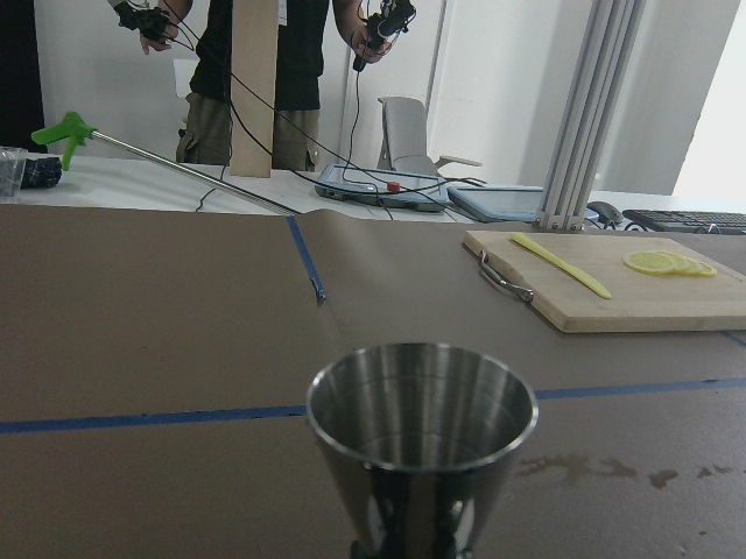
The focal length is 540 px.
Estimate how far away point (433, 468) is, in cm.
14.6
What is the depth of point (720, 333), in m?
0.543
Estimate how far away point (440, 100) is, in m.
2.632
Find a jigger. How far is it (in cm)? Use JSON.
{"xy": [421, 425], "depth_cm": 19.5}
